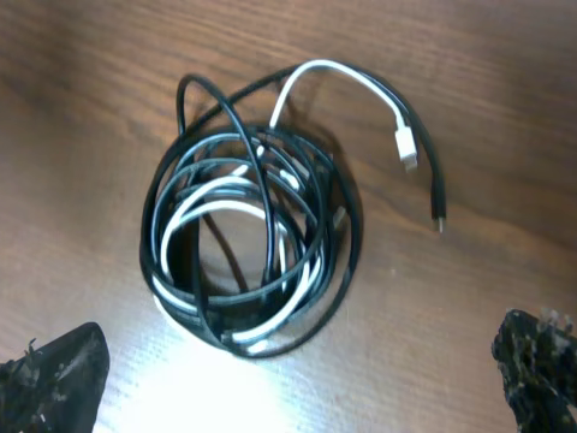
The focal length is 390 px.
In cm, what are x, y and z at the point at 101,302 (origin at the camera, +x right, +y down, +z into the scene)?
(-11.8, 5.4, 24.6)

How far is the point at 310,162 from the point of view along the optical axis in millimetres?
215

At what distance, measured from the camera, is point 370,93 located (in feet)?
0.79

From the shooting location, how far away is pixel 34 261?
25.6 cm

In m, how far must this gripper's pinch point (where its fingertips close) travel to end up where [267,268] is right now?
0.12

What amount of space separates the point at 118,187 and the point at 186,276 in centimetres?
8.0

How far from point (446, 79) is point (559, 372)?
8.21 inches

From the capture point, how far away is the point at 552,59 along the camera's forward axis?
0.23 m

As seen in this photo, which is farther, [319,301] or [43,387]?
[319,301]

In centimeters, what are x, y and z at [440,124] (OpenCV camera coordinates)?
(9.2, -5.5, 23.4)

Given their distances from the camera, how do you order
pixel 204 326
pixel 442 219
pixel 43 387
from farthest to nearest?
pixel 442 219 → pixel 204 326 → pixel 43 387

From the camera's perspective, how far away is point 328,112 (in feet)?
0.80

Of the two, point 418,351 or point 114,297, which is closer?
point 418,351

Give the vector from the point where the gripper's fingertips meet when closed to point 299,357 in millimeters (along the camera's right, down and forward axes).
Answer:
(6, 48, 132)

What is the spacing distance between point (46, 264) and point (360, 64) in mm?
240

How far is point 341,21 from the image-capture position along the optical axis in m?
0.25

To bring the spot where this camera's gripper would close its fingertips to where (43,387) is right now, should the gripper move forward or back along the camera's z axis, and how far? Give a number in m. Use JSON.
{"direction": "back", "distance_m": 0.020}

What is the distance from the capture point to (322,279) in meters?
0.21

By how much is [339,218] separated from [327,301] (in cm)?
4.9

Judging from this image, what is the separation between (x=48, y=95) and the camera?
0.885 feet

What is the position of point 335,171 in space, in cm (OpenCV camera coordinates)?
(2.8, -2.6, 22.9)

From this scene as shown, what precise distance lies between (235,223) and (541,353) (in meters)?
0.19

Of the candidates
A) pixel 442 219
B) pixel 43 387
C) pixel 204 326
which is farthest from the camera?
pixel 442 219

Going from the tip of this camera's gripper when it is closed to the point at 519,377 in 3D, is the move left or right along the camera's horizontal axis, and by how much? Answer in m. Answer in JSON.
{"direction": "right", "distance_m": 0.046}

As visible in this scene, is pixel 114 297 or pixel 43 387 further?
pixel 114 297

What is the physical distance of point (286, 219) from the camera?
0.22m
